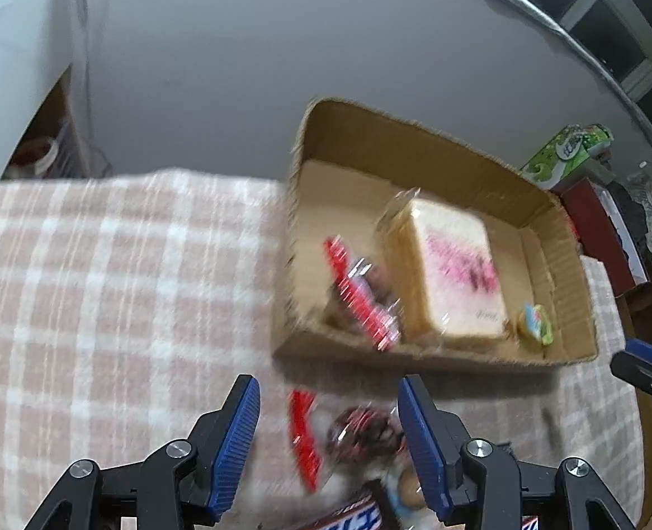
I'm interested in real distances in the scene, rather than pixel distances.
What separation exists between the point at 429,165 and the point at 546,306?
0.565 ft

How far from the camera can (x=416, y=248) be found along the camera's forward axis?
0.220 m

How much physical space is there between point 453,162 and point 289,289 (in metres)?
0.197

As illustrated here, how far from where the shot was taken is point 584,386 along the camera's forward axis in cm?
27.7

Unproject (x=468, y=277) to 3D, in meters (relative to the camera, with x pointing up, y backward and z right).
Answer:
(-0.008, -0.225, 0.098)

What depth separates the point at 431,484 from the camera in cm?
7.0

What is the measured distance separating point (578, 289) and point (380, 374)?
0.202 m

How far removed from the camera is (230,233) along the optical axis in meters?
0.223

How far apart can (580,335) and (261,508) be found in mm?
277

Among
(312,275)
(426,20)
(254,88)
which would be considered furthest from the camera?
(254,88)

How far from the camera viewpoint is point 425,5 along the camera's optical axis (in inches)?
17.59

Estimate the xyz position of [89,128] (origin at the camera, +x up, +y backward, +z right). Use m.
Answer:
(0.306, -0.572, -0.505)

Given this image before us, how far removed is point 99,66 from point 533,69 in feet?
2.804

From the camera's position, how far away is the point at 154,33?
435mm

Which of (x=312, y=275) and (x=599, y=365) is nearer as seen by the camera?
(x=312, y=275)

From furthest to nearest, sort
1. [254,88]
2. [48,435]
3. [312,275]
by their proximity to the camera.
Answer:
[254,88] → [312,275] → [48,435]

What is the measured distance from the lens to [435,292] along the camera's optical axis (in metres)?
0.206

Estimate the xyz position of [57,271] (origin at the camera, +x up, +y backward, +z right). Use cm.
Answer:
(0.0, -16.9, -16.9)

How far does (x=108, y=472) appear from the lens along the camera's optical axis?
0.207ft

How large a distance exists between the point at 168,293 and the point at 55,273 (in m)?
0.081

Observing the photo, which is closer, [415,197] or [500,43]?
[415,197]

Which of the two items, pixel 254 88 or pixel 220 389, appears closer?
pixel 220 389

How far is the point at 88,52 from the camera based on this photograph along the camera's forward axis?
41.7 centimetres
